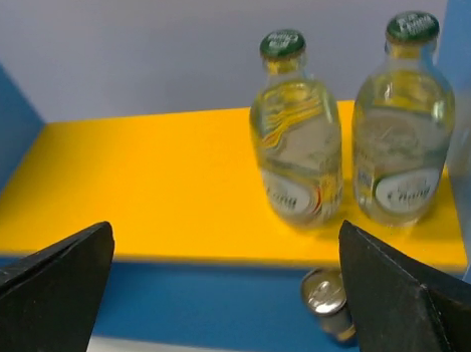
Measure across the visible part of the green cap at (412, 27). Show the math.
Actual size ~ 2.8 cm
Endpoints: (387, 27), (439, 27)
Size in pixels = 439 - 387 = 52 px
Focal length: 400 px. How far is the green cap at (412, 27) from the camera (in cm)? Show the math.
Depth = focal length * actual size / size in pixels = 400 * 2.8 / 52 = 21.5 cm
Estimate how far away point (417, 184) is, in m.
0.276
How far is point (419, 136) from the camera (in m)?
0.251
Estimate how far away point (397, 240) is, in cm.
32.0
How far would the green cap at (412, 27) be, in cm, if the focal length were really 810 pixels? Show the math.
Depth = focal length * actual size / size in pixels = 810 * 2.8 / 52 = 43.6 cm
